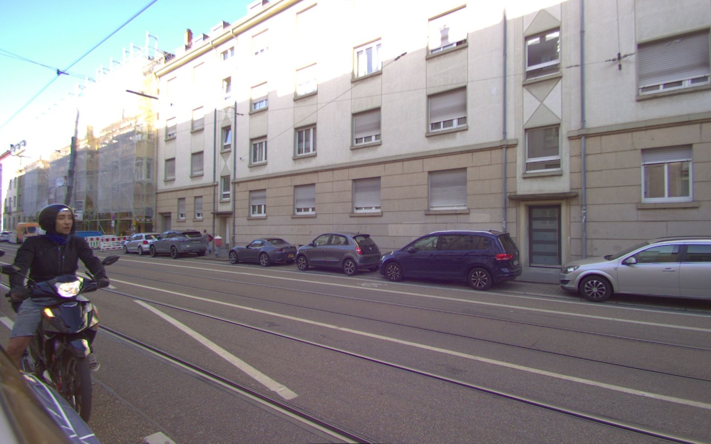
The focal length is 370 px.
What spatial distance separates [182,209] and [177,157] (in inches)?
164

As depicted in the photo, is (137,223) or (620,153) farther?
(137,223)

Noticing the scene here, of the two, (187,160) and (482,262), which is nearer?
(482,262)

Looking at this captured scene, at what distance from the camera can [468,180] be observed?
47.9 feet

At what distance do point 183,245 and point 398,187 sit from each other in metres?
12.9

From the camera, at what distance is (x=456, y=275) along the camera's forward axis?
422 inches

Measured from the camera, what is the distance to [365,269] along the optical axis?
13.5m

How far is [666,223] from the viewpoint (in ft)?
35.7

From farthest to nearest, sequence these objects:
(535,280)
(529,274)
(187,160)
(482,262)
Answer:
(187,160) → (529,274) → (535,280) → (482,262)

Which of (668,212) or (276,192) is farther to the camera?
(276,192)

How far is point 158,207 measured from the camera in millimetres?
30920

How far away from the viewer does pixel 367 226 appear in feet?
57.5

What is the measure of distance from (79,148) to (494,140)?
4169 cm

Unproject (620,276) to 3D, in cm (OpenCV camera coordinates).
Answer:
(614, 123, 838)

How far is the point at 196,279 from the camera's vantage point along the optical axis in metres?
11.9

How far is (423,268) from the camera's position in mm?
11315

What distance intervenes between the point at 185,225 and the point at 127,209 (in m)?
6.31

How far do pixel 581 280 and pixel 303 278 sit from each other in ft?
25.9

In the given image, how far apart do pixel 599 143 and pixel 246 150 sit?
18.9 m

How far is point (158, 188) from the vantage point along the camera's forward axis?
31084mm

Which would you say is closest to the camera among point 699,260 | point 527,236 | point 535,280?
point 699,260

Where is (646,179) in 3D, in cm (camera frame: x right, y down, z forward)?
(921, -124, 1146)

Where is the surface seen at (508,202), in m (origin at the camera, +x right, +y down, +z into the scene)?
(5.84, -0.67, 13.60)
